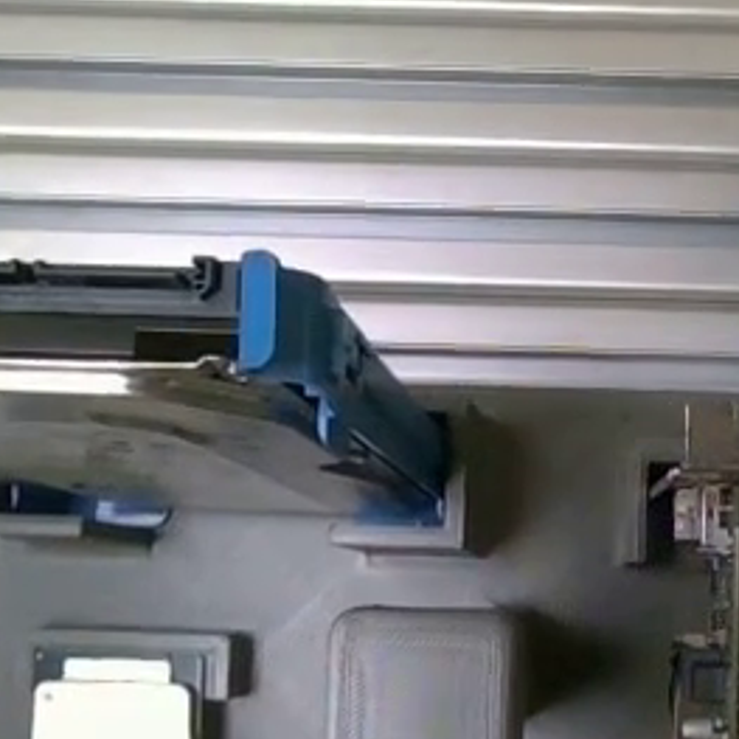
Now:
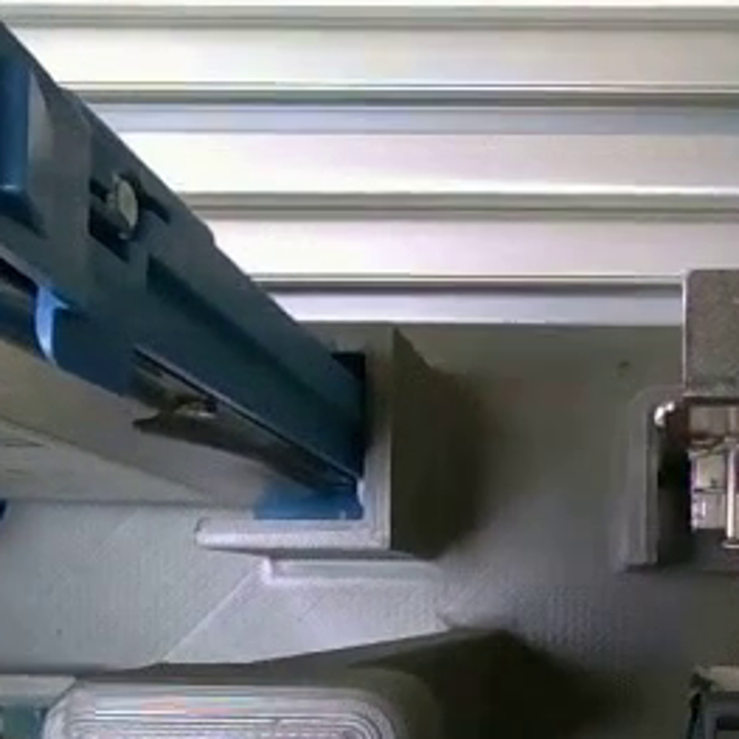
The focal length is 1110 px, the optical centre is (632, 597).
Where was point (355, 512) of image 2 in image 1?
[432, 522]
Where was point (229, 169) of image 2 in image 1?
[335, 267]
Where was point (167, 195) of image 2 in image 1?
[366, 343]
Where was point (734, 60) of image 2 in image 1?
[706, 193]
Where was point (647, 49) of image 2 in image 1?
[643, 184]
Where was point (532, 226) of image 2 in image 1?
[557, 312]
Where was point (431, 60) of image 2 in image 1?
[484, 189]
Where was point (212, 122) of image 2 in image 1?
[323, 231]
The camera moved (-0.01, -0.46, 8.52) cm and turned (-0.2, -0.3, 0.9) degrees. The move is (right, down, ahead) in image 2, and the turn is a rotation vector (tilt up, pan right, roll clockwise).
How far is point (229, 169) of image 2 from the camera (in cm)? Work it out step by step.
Match in image 1: (335, 267)
Lens distortion: small
With the camera's turn undone = (335, 267) rotated by (0.2, 0.3, -0.9) degrees = (336, 268)
Shift in x = 336 − 229 = 107 px
Pixels from centre = 336 − 632 = -296 px
Depth = (focal length × move right − pixels from centre × move ahead) ÷ shift = (1110 × (-0.01) − (-296) × 8.52) ÷ 107 = (-11.1 − (-2521.92)) ÷ 107 = 2510.82 ÷ 107 = 23.5 cm
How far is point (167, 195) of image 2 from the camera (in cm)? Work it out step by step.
Match in image 1: (366, 343)
Lens distortion: small
With the camera's turn undone = (366, 343) rotated by (0.2, 0.3, -0.9) degrees = (368, 343)
Shift in x = 368 − 167 = 201 px
Pixels from centre = 368 − 632 = -264 px
Depth = (focal length × move right − pixels from centre × move ahead) ÷ shift = (1110 × (-0.01) − (-264) × 8.52) ÷ 201 = (-11.1 − (-2249.28)) ÷ 201 = 2238.18 ÷ 201 = 11.1 cm
